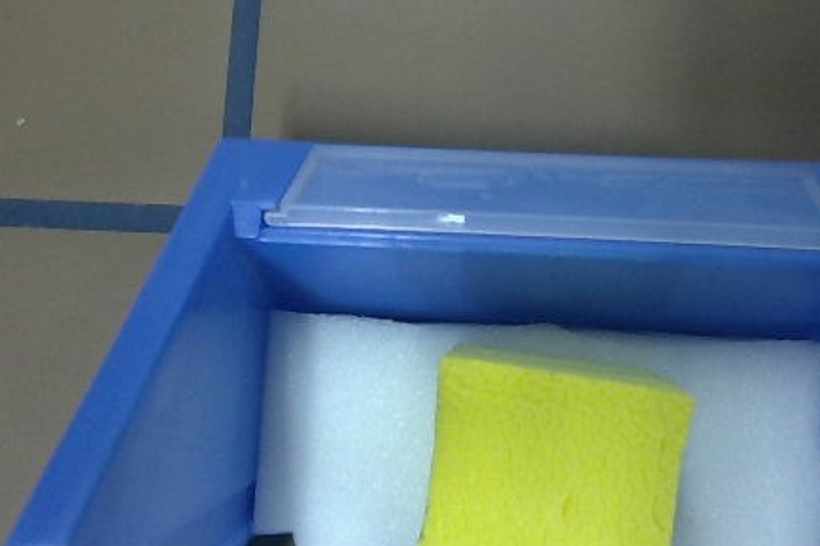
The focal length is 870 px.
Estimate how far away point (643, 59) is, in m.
0.301
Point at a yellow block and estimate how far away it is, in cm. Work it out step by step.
Pixel: (558, 454)
Endpoints: (431, 483), (672, 518)
Apparent size = sqrt((672 - 431)^2 + (518 - 483)^2) = 244 px
Real size: about 5.5 cm
Depth = focal length * real size / apparent size = 870 * 5.5 / 244 = 19.6 cm
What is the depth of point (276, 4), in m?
0.308
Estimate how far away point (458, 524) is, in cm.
19.7
